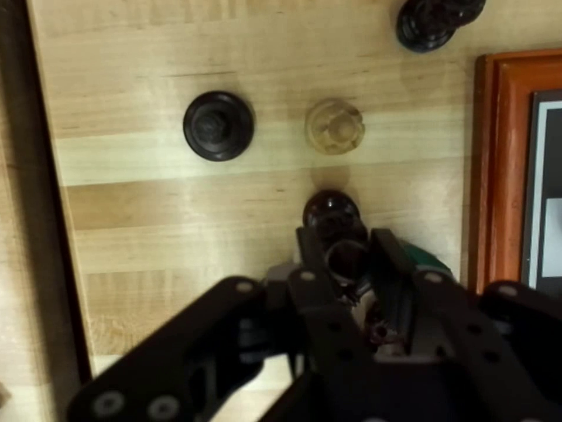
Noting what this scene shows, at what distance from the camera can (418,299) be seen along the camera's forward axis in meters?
0.118

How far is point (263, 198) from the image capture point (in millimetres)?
234

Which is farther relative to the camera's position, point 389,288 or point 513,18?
point 513,18

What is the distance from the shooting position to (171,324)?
102mm

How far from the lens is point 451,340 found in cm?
9.3

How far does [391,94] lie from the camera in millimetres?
221

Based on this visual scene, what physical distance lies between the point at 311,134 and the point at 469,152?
8.5 cm

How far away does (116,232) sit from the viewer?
0.792 feet

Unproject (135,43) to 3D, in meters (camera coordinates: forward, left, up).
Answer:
(0.219, 0.075, 0.086)

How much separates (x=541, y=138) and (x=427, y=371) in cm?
15.8

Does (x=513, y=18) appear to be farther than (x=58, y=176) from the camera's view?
No

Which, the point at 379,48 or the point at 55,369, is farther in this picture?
the point at 55,369

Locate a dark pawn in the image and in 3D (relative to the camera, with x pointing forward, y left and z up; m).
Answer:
(218, 126), at (0.214, 0.031, 0.042)

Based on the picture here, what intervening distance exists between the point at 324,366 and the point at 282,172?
0.512 feet

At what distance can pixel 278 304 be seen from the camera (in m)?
0.121

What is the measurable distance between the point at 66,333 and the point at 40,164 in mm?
109

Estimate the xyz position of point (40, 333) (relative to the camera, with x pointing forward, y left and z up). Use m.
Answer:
(0.257, 0.146, -0.074)

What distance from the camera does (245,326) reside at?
110mm
